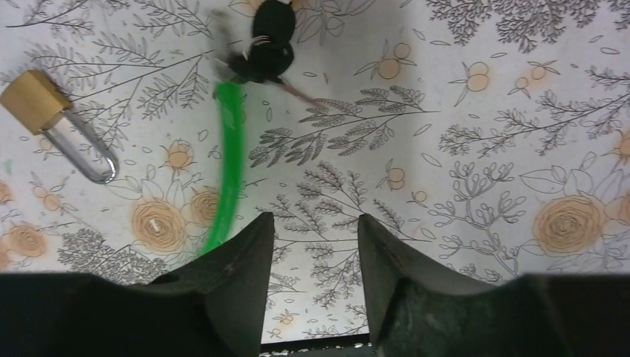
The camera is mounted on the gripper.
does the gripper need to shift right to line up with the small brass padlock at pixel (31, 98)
No.
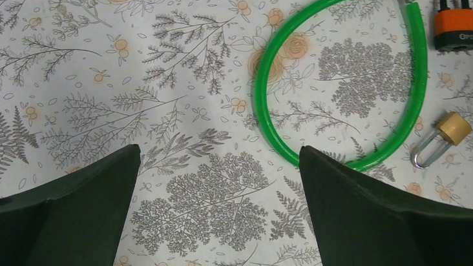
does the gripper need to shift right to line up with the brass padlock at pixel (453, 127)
Yes.
